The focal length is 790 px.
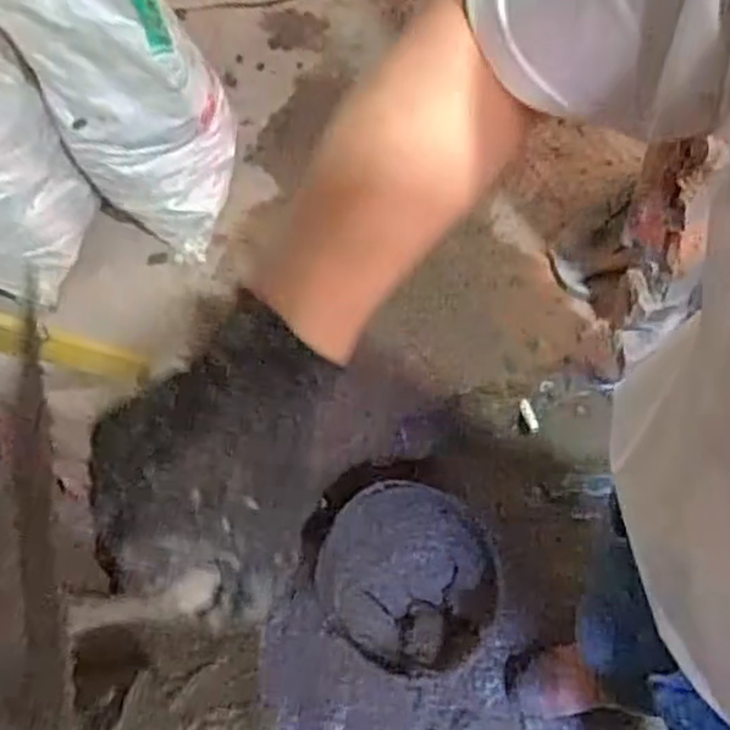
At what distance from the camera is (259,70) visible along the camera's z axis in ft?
5.864

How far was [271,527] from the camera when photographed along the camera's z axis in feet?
1.088

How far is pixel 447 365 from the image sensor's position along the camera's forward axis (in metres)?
1.389

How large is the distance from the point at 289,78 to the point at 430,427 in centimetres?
89.5

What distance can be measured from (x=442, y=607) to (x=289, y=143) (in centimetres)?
95.8

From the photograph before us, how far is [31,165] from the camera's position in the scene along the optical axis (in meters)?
1.308

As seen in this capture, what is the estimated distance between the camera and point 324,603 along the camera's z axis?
1267 millimetres

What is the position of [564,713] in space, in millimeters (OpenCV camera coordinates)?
(312, 532, 1204)

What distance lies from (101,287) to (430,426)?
0.696 meters

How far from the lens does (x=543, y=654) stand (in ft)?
4.116

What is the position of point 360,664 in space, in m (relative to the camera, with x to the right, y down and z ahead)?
(0.000, 0.465, 1.250)

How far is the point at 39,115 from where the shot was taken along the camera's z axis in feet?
4.381

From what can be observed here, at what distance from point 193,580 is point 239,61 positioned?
1660mm

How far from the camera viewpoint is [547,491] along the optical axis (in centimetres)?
133.1

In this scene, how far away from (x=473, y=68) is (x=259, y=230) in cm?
127.7

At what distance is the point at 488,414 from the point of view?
4.679 ft

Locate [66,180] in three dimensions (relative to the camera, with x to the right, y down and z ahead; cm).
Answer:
(-52.0, -33.1, 142.7)
